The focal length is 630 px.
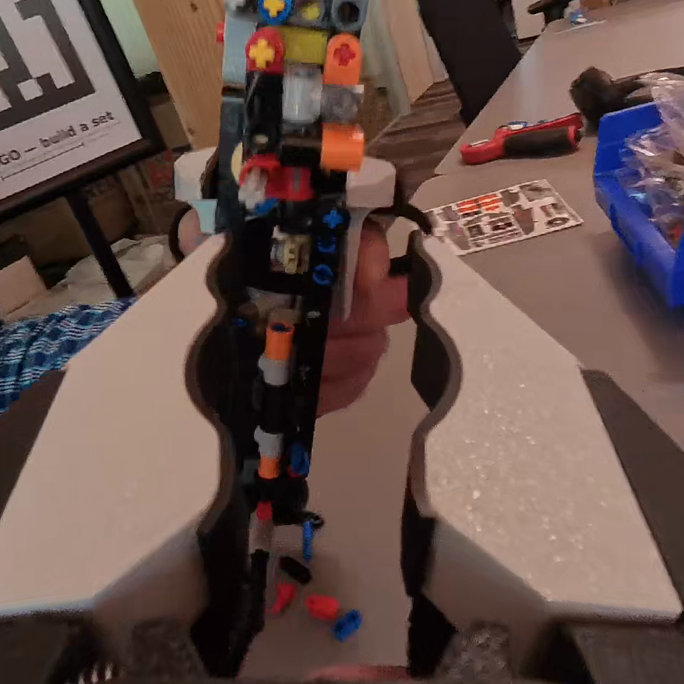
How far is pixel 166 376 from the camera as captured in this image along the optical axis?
0.09 metres

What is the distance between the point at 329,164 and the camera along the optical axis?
12.1cm

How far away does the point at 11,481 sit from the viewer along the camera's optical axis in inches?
2.96

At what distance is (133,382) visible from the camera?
0.09m

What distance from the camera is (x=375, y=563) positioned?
1.140 ft

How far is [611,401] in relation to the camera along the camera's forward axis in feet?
0.29

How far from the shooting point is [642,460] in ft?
0.27

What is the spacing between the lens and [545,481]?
0.254 feet

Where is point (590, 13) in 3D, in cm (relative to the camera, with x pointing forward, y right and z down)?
(162.8, 66.4, -88.2)

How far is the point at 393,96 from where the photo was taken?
465.4cm
